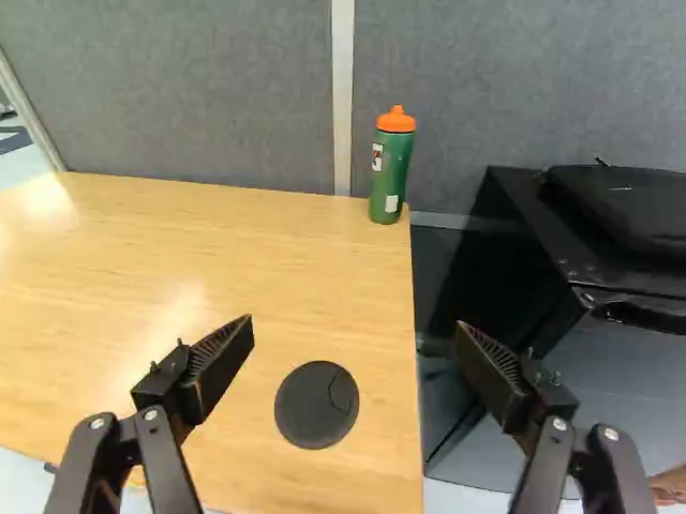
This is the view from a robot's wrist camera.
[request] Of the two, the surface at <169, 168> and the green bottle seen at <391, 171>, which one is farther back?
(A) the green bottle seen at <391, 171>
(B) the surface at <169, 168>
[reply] (B)
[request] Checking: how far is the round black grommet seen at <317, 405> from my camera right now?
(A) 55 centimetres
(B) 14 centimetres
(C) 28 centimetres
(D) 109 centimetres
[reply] (C)
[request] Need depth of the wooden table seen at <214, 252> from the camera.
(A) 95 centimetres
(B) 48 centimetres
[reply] (B)
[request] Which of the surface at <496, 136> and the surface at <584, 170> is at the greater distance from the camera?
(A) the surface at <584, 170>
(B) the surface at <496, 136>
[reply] (B)
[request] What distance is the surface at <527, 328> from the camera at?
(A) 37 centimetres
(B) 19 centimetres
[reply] (A)
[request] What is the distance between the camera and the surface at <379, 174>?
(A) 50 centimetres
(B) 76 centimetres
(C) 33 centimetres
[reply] (A)
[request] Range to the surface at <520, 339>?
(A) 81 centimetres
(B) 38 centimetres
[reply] (B)
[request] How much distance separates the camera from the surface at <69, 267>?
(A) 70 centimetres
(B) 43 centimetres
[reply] (B)
